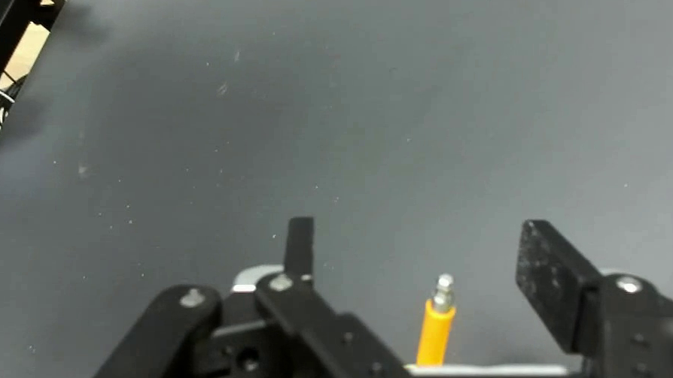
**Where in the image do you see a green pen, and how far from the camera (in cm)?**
Not in this picture.

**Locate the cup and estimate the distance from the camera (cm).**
Not in frame.

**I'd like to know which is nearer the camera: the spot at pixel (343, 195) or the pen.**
The pen.

